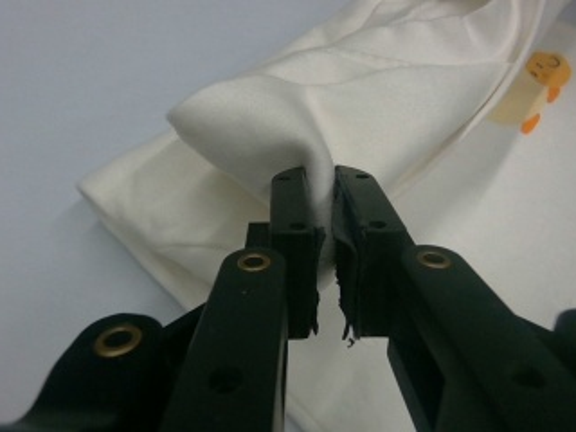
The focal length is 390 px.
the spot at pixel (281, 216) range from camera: 3.5 in
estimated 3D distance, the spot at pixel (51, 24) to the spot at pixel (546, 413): 9.3 in
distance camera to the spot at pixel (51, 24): 7.4 in
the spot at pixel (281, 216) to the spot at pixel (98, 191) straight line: 3.1 in
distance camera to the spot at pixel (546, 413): 1.8 in
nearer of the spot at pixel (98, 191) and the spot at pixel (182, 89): The spot at pixel (98, 191)
